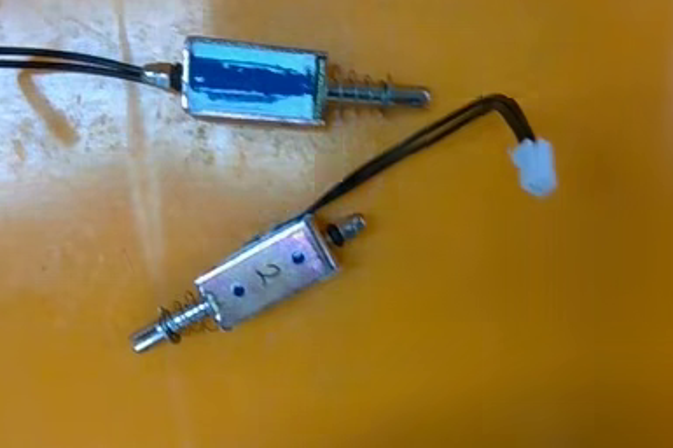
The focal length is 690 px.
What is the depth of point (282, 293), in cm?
15.3
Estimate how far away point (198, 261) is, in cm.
16.7
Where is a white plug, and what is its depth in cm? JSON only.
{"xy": [535, 165], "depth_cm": 16.2}
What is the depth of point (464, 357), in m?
0.173
